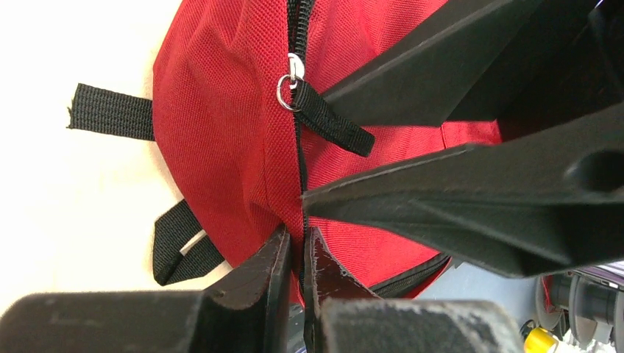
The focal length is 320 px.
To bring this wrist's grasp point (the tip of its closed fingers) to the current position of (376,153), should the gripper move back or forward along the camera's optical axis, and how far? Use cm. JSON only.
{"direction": "forward", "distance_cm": 4.3}

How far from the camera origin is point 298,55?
0.359ft

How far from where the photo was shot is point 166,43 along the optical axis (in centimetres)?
16.6

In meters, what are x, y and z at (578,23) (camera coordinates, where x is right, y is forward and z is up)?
(0.076, 0.091, 0.045)

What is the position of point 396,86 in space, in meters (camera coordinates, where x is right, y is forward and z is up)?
(0.028, 0.109, 0.031)

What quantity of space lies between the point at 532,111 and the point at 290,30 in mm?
92

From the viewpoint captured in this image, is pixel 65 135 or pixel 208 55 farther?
pixel 65 135

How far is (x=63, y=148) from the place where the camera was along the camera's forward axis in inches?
6.48

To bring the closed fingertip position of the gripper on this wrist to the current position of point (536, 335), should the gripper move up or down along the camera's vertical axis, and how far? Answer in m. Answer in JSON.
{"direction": "down", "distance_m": 0.343}

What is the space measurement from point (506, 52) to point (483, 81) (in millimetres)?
13

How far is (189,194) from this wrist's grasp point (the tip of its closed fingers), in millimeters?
77

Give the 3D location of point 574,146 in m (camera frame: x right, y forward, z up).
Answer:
(0.050, 0.061, 0.006)

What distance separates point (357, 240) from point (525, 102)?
0.389 feet

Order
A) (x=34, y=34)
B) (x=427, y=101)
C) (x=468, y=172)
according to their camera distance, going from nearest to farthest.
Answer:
(x=468, y=172) → (x=427, y=101) → (x=34, y=34)

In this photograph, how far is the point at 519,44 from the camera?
0.313 ft

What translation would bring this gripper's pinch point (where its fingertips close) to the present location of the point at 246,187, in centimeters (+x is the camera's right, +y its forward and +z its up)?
(-2.6, 0.4, 2.0)

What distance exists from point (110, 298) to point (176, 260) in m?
0.197

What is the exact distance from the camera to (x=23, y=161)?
0.156 metres

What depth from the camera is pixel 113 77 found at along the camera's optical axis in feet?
0.564

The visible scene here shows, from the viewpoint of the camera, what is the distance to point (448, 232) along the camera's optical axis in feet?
0.347

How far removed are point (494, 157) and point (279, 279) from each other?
6.1 centimetres

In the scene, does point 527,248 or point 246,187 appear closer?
point 527,248

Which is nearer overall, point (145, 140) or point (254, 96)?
point (254, 96)

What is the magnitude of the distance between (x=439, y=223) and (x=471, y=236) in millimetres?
13

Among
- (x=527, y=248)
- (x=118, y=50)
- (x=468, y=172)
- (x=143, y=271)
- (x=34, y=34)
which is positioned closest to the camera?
(x=468, y=172)

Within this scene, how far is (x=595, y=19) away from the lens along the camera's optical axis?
3.54 inches

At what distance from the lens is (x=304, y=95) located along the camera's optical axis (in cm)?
10.7
